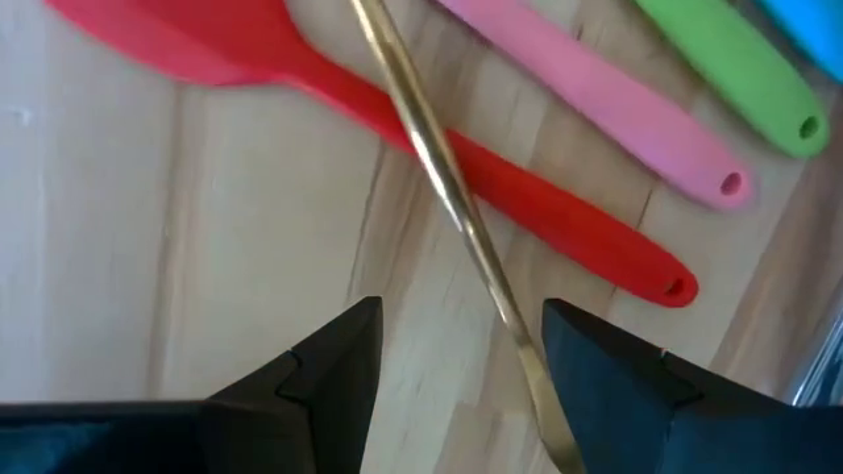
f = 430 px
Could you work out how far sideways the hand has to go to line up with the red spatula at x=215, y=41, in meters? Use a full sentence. The lateral shift required before the jaws line up with the red spatula at x=215, y=41 is 0.061 meters to the left.
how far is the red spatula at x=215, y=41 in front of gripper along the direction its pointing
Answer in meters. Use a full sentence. Along the gripper's pointing direction, the red spatula at x=215, y=41 lies ahead of the fingertips by 0.017 meters.
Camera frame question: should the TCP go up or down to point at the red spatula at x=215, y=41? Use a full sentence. Per the wrist feed, pointing the jaws at the red spatula at x=215, y=41 needs a move up.
